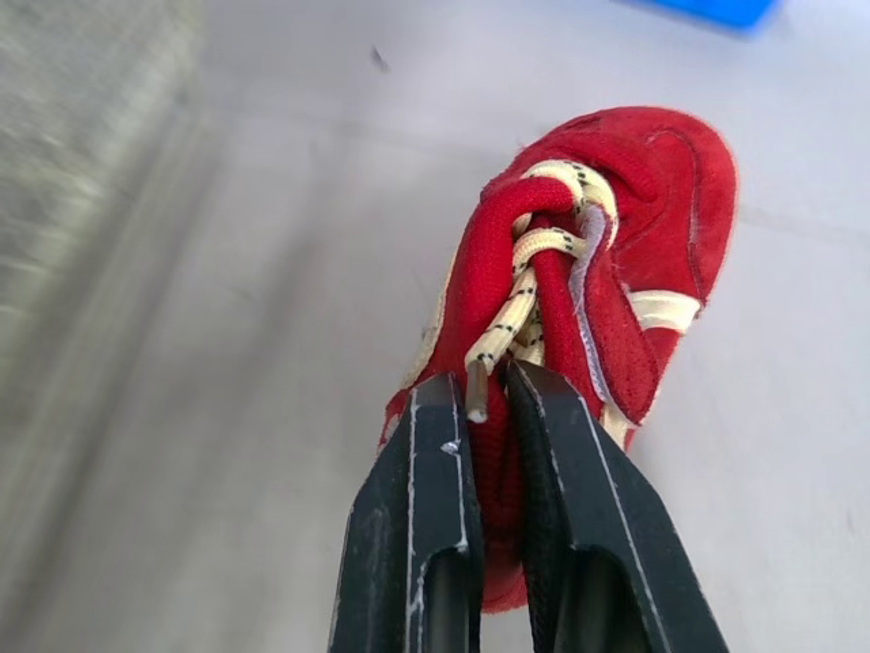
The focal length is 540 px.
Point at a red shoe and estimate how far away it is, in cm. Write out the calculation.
Location: (590, 255)
Opposite edges: (446, 288), (654, 397)
Apparent span = √((654 - 446)² + (397 - 288)²) = 235 px
True span ≈ 4.9 cm
Depth = focal length × true span / apparent span = 540 × 4.9 / 235 = 11.3 cm
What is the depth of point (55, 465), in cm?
13.6
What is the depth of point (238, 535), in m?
0.135
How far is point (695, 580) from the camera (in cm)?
5.7
